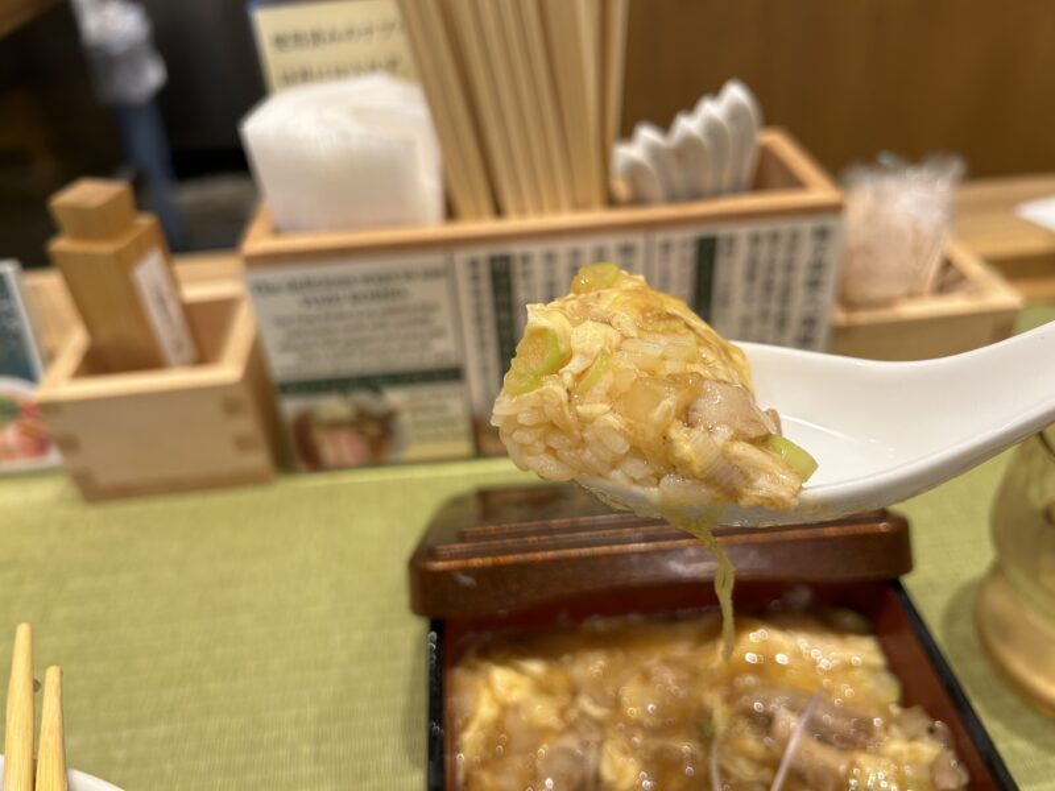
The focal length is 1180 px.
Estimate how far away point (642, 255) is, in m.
0.473
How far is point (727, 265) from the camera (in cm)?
47.7
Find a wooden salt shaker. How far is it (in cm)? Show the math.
Pixel: (120, 277)
Endpoints: (77, 181), (161, 367)
Apparent size = √((161 − 77)² + (367 − 181)²) = 204 px
Actual size ≈ 8.1 cm
Depth = focal length × actual size ÷ apparent size = 1180 × 8.1 ÷ 204 = 46.9 cm
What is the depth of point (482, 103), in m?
0.459
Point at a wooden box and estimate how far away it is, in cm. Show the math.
Pixel: (511, 272)
Endpoints: (268, 346), (838, 230)
Apparent size = √((838 − 268)² + (346 − 230)²) = 582 px
Actual size ≈ 23.4 cm
Depth = focal length × actual size ÷ apparent size = 1180 × 23.4 ÷ 582 = 47.4 cm
